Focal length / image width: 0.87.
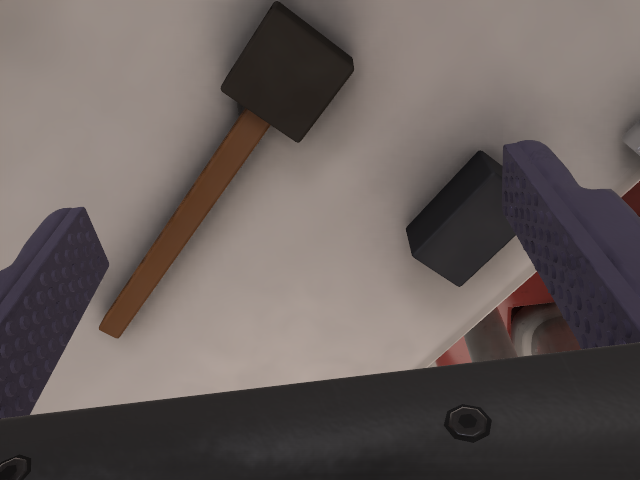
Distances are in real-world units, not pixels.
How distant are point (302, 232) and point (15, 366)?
0.214 m

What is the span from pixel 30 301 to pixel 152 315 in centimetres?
23.7

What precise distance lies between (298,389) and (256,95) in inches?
8.29

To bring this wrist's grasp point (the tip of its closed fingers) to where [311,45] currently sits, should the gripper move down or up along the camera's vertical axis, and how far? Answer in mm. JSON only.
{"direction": "up", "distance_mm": 76}

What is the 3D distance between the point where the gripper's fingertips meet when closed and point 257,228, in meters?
0.167

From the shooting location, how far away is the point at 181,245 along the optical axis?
307 millimetres

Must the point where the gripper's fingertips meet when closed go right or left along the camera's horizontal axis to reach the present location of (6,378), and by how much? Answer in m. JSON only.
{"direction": "left", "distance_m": 0.055}

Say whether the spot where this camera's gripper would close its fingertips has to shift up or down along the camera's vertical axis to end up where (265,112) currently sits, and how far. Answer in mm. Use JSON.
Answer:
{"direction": "up", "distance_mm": 51}

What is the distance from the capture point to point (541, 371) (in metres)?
0.063

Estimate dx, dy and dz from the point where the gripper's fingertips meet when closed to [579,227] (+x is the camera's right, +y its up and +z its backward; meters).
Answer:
(0.056, -0.006, 0.045)

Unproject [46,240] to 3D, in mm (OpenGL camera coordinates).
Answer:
(-67, 0, -136)

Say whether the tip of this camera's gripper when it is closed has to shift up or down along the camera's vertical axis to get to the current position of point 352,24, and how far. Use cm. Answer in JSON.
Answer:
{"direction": "up", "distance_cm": 9.1}

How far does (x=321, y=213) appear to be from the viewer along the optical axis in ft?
1.022

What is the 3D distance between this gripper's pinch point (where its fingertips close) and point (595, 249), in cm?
7.7

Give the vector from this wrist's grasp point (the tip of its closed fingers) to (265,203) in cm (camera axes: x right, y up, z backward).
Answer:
(-2.3, 1.1, -15.6)

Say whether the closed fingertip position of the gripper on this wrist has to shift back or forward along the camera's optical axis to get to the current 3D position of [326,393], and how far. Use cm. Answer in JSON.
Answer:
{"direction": "back", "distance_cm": 8.8}

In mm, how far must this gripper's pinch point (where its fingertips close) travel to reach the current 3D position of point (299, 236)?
167

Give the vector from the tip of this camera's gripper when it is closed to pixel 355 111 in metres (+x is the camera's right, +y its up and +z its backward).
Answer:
(0.025, 0.056, -0.129)

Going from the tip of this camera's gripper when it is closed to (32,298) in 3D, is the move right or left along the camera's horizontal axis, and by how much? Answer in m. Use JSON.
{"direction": "left", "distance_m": 0.055}

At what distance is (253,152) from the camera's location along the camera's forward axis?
0.962 feet
